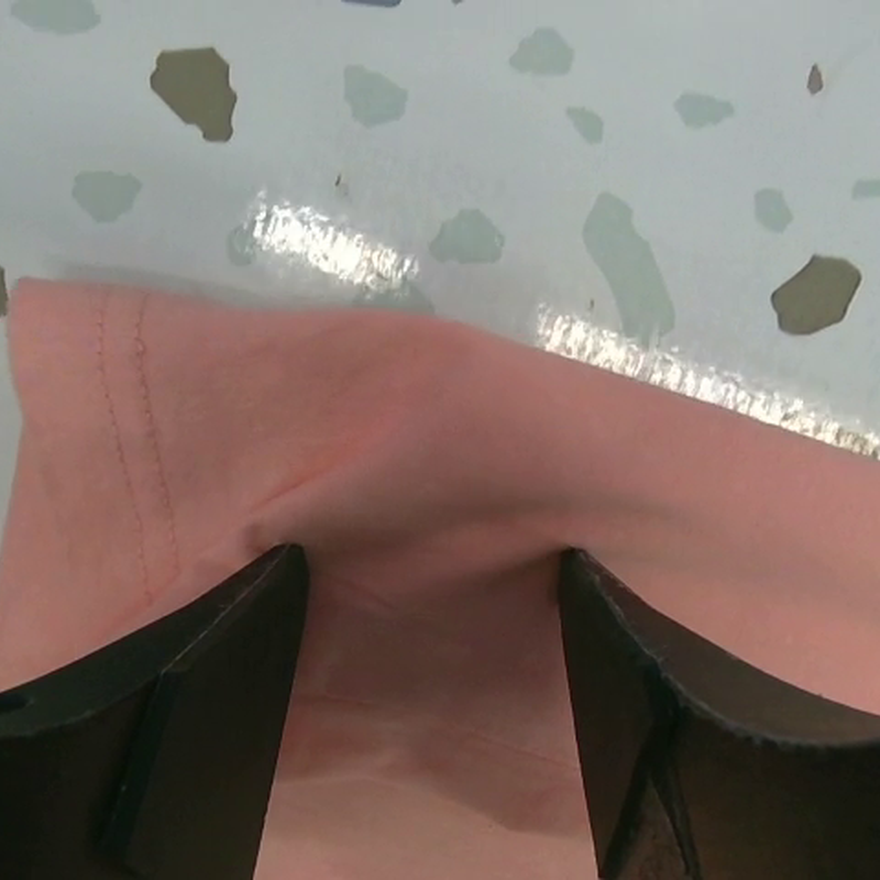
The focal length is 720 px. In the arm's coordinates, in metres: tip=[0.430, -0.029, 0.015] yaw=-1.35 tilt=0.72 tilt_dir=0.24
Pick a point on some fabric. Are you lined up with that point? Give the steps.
Fabric: at (435, 457)
Spot straight below the gripper: (430, 562)
Error right in the image ≈ 0.001 m
Error up in the image ≈ 0.023 m
Image right, in the arm's axes = (cos(yaw), sin(yaw)) = (cos(-1.35), sin(-1.35)) = (0.219, -0.976)
Image up, in the arm's axes = (-sin(yaw), cos(yaw)) = (0.976, 0.219)
Move = error right × image right + error up × image up = 0.001 × (0.219, -0.976) + 0.023 × (0.976, 0.219) = (0.023, 0.004) m
Target = tip + move = (0.430, -0.029) + (0.023, 0.004) = (0.453, -0.025) m
Distance to move = √(0.023² + 0.004²) = 0.023 m
Lined up (within 0.02 m)? 0.023 ≥ 0.02, so no
